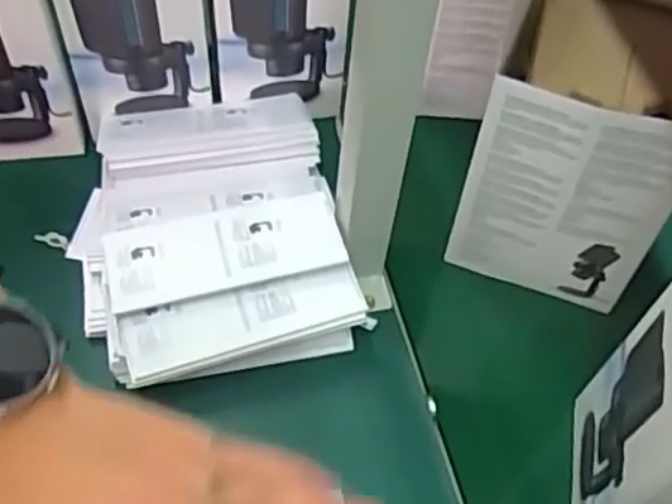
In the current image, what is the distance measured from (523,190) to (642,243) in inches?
4.02

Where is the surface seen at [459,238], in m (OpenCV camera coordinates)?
(0.105, -0.012, 0.687)

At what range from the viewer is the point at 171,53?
68.9 cm

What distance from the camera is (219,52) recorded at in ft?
2.295

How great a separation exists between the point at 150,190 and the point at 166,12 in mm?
149

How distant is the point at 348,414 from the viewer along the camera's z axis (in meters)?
0.652

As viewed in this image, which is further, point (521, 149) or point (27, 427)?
point (521, 149)

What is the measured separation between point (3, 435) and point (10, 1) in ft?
1.264

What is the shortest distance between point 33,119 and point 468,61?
39.3 centimetres

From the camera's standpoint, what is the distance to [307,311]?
0.620 m

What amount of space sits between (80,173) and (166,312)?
207mm

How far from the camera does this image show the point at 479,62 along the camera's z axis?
0.745 m

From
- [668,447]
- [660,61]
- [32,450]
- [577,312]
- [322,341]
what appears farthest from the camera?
[577,312]

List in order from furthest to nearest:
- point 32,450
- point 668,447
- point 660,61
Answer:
point 660,61 > point 668,447 > point 32,450

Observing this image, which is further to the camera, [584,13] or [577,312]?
[577,312]

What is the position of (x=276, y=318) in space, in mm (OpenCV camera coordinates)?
(-46, 51, 616)

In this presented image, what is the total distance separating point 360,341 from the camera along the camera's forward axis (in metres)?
0.670

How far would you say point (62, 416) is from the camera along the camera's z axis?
13.34 inches

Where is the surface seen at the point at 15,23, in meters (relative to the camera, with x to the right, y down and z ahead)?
(-0.242, -0.173, 0.610)

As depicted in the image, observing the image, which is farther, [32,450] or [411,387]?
[411,387]

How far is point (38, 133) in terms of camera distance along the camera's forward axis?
0.718 m

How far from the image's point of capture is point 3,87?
664 mm

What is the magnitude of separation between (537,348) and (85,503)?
49.4 centimetres
